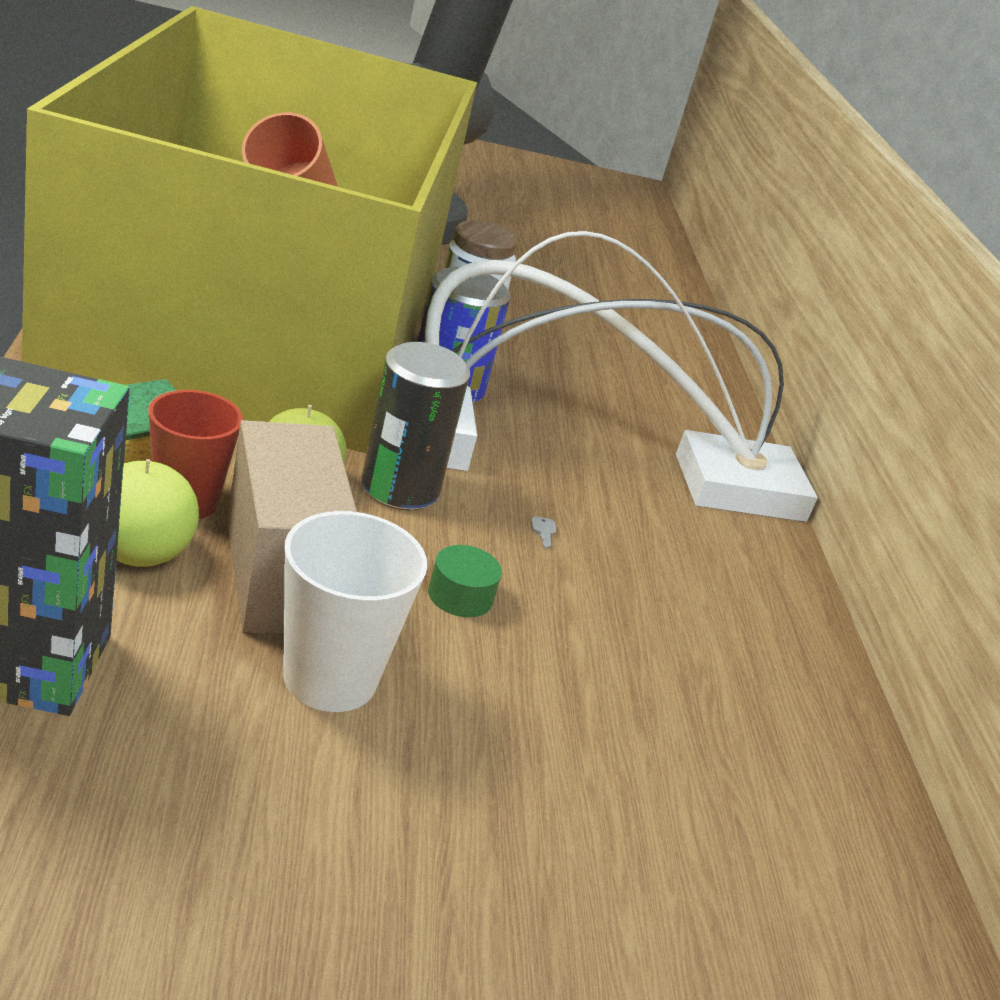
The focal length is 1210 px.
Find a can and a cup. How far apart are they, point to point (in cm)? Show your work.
Can: pixel (414, 425), depth: about 92.9 cm
Cup: pixel (195, 452), depth: about 85.9 cm
Difference across the image: about 15.2 cm
Depth difference = 92.9 - 85.9 = 7.0 cm
Total distance = sqrt(difference across the image^2 + depth difference^2) = sqrt(15.2^2 + 7.0^2) = 16.7 cm
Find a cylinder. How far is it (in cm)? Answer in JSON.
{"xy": [464, 581], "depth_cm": 87.1}
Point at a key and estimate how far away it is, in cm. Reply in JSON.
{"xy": [544, 530], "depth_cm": 99.4}
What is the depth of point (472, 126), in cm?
140.6
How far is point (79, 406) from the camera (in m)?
0.652
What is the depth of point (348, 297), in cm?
95.8
